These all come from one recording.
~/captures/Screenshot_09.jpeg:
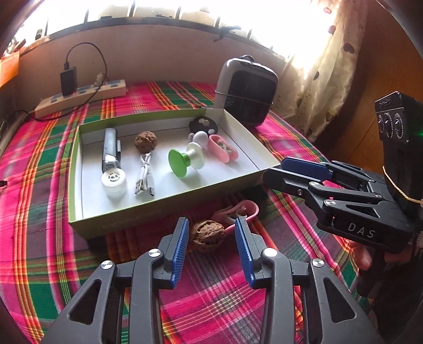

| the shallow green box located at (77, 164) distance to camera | 13.6 centimetres |
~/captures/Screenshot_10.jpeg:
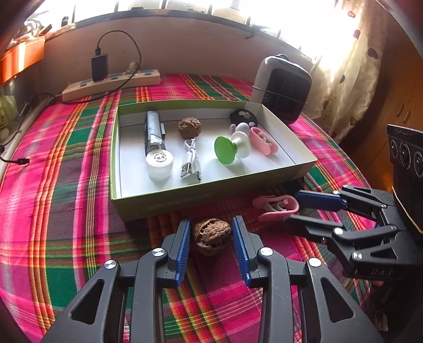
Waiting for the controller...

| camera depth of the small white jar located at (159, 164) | 14.5 centimetres |
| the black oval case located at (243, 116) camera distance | 23.6 centimetres |
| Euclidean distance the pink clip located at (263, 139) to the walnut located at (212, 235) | 17.0 centimetres |
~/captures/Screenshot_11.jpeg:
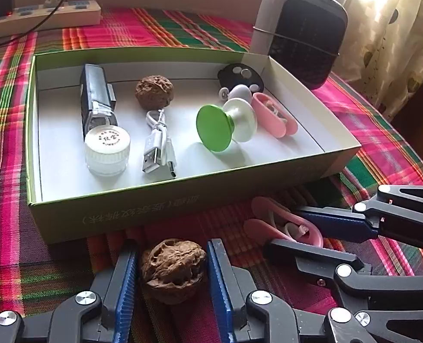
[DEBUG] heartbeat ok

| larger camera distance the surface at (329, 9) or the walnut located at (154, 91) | the surface at (329, 9) |
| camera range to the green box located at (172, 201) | 12.6 centimetres |
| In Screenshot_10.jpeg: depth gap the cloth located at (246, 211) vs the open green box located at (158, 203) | 3.9 centimetres |
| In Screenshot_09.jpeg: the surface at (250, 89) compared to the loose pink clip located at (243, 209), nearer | the loose pink clip located at (243, 209) |
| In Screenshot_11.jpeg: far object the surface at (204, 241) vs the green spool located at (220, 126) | the green spool located at (220, 126) |
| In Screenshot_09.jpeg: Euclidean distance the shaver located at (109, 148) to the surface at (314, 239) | 27.6 centimetres |
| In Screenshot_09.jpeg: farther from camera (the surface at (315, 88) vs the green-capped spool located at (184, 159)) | the surface at (315, 88) |
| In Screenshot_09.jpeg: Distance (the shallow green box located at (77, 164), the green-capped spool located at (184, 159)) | 12.8 centimetres |
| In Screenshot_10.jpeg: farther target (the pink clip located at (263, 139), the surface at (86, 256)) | the pink clip located at (263, 139) |
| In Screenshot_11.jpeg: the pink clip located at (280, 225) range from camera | 15.3 centimetres |
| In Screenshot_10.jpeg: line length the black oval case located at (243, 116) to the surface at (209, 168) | 11.4 centimetres |
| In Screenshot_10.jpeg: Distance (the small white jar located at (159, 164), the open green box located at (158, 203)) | 4.3 centimetres |
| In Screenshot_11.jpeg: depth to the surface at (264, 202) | 15.8 centimetres |
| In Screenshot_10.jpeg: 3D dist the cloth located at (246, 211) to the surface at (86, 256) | 15.4 centimetres |
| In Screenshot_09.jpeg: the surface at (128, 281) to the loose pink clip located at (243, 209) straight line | 12.7 centimetres |
